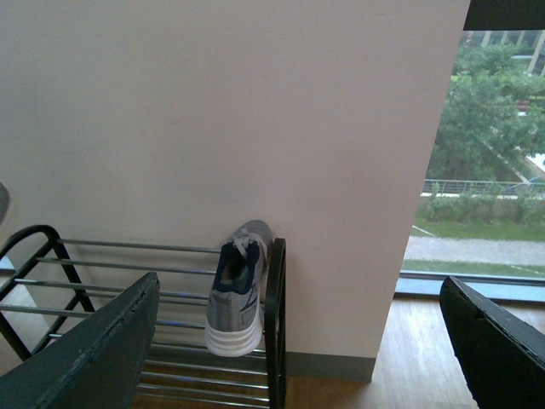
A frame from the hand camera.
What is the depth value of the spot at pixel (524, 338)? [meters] about 0.073 meters
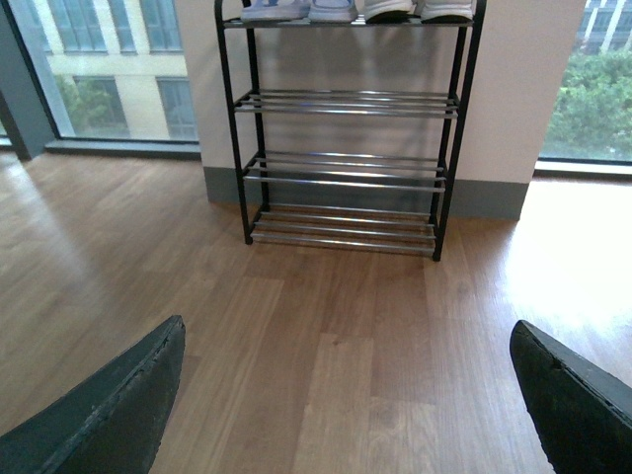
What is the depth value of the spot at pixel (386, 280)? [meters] about 0.941 meters
